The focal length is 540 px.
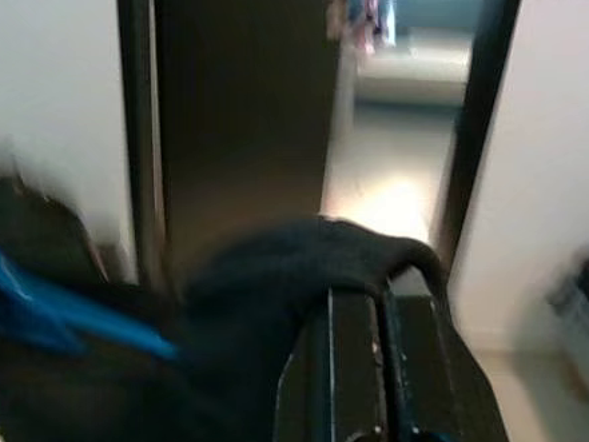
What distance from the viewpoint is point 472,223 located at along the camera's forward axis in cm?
118.0

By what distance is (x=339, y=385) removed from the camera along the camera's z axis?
7.3 cm

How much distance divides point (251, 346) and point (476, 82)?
3.774 ft

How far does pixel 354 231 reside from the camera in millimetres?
110

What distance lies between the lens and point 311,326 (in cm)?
8.3

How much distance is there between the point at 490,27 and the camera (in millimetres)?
1067

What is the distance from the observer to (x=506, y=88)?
1.07 metres

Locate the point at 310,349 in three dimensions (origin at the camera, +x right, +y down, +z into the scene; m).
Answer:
(0.002, 0.018, 0.079)

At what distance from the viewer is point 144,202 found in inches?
47.10

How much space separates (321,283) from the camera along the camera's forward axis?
91 mm

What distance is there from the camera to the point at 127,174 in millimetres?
1132

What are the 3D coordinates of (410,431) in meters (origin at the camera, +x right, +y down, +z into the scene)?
(0.014, 0.026, 0.068)

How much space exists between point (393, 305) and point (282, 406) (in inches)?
0.95

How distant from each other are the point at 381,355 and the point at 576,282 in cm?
122.8

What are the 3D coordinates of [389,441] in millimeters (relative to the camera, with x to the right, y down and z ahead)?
(12, 28, 70)

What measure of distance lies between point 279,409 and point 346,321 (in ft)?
0.05
